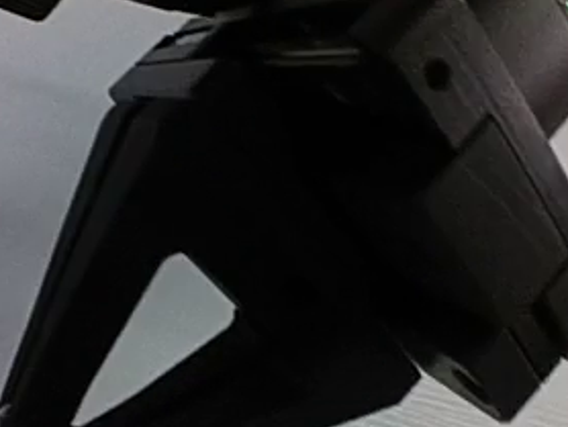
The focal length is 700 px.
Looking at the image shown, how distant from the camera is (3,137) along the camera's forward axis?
0.314 metres

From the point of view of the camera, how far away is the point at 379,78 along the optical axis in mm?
82

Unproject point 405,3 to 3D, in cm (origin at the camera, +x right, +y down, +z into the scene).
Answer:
(1.4, -2.5, 7.8)

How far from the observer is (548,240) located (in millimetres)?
90

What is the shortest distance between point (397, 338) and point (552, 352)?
0.027 meters

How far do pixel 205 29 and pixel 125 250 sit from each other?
4.5cm

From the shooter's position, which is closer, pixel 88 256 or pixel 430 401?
pixel 88 256

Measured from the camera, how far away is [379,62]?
0.257 feet

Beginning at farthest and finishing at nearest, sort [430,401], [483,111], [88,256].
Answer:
1. [430,401]
2. [88,256]
3. [483,111]

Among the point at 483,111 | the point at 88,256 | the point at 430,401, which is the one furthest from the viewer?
the point at 430,401

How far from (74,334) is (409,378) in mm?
58

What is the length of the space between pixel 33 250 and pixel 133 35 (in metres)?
0.149

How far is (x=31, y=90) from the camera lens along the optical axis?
33.4 cm

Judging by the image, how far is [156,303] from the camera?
296mm

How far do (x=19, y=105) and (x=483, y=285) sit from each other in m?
0.292

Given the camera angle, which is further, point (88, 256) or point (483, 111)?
point (88, 256)

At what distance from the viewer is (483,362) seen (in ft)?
0.316

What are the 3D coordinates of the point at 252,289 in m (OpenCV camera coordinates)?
(-0.005, 0.012, 0.114)

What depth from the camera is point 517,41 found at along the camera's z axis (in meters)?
0.111

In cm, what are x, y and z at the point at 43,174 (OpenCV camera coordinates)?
(-11.1, -1.9, 31.1)

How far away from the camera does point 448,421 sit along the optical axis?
316mm

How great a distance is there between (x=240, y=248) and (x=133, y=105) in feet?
0.108
